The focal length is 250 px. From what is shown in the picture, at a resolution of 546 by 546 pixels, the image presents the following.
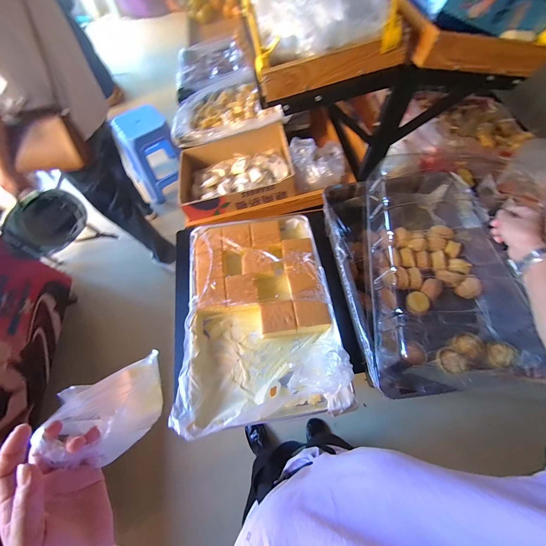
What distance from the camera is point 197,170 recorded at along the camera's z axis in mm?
1030

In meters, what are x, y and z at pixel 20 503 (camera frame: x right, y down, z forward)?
(-0.210, 0.193, 0.209)

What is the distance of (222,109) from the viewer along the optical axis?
1029mm

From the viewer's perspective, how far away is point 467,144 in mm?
824

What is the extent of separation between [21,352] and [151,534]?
937mm

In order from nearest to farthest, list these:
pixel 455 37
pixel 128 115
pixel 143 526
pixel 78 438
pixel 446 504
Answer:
1. pixel 446 504
2. pixel 78 438
3. pixel 455 37
4. pixel 143 526
5. pixel 128 115

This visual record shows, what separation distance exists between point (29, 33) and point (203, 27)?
1.34 m

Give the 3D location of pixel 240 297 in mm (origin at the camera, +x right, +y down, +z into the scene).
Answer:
(-92, 71, 717)

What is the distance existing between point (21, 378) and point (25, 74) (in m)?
1.18

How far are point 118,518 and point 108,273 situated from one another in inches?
51.52

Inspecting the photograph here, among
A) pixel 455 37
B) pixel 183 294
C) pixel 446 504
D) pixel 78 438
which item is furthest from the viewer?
pixel 183 294

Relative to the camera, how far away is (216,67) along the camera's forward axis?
3.743 feet

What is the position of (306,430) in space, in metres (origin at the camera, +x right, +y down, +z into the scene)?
(0.159, 0.737, 1.176)

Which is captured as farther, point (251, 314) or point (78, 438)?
point (251, 314)

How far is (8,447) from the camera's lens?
233 millimetres

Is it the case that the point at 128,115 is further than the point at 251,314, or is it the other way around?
the point at 128,115

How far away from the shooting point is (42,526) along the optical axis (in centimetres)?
21.2

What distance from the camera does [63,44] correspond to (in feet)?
2.79

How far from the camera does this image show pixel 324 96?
0.93m

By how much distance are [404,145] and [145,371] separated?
1000 mm

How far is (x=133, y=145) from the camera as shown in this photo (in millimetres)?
1481

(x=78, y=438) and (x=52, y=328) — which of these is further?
(x=52, y=328)

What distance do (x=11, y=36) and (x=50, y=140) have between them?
263 millimetres
